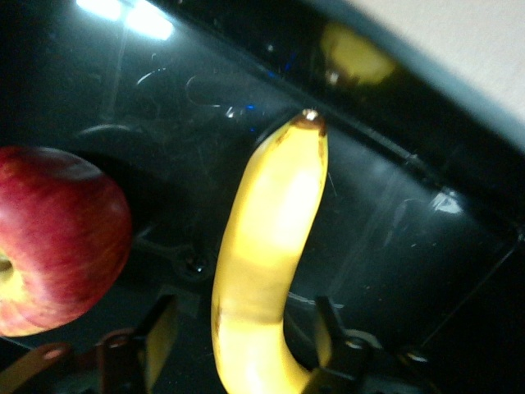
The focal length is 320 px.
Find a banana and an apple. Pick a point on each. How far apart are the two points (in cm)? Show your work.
Banana: at (277, 199), depth ≈ 12.4 cm
Apple: at (66, 217), depth ≈ 10.9 cm
Difference in the image plane ≈ 7.3 cm
Depth difference = 12.4 - 10.9 = 1.5 cm
Total distance = √(difference in the image plane² + depth difference²) = √(7.3² + 1.5²) = 7.5 cm
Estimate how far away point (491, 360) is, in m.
0.165
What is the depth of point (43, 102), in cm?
15.1
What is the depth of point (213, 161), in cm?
15.9
